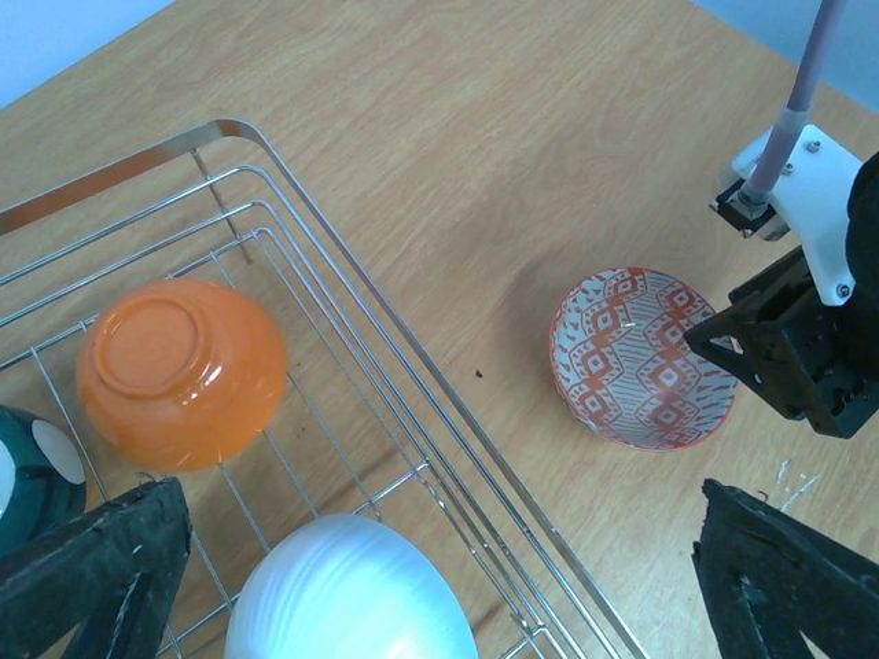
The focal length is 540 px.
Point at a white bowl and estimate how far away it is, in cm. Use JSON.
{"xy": [346, 589], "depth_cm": 20.5}
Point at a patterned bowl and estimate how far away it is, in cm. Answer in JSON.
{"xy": [629, 378], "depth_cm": 36.6}
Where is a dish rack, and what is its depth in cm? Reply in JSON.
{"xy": [374, 435], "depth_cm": 34.6}
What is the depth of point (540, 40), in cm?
48.7
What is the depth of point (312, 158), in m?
0.419
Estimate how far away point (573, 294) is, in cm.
33.6
